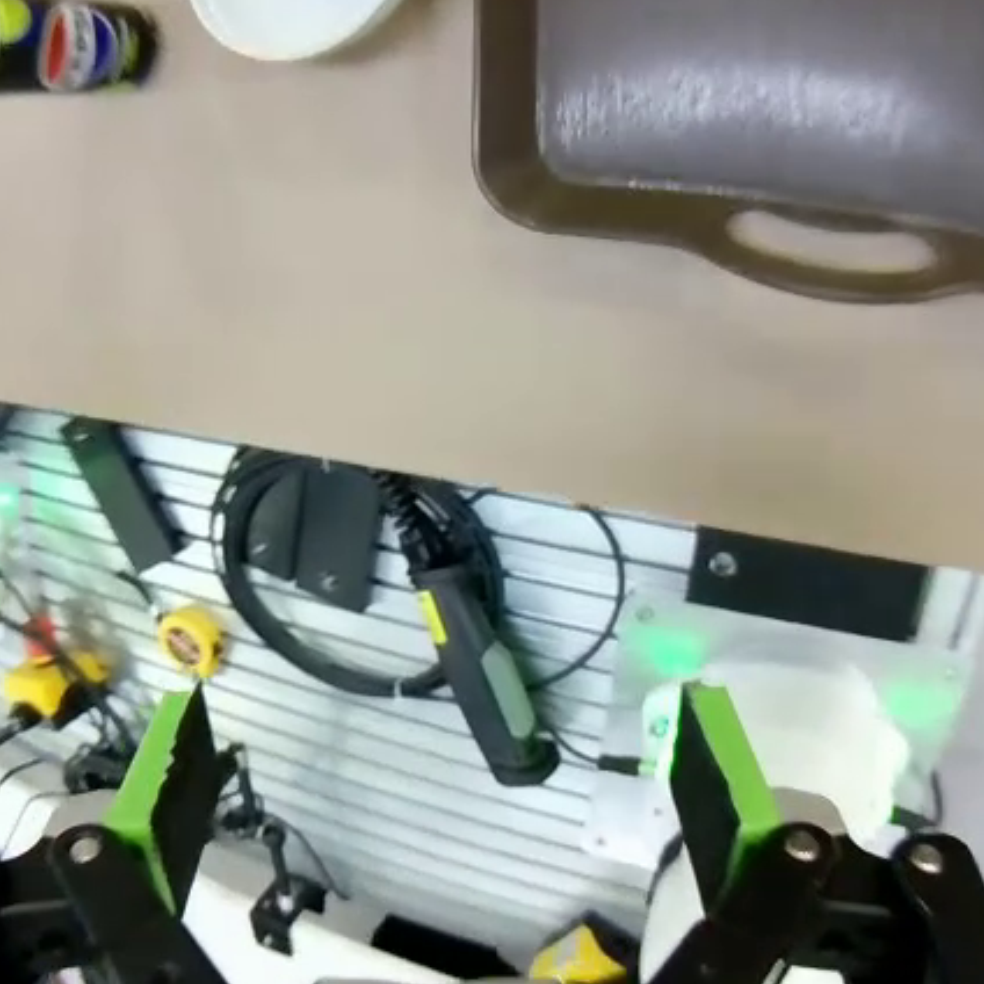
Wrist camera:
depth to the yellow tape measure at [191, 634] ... 28.0 inches
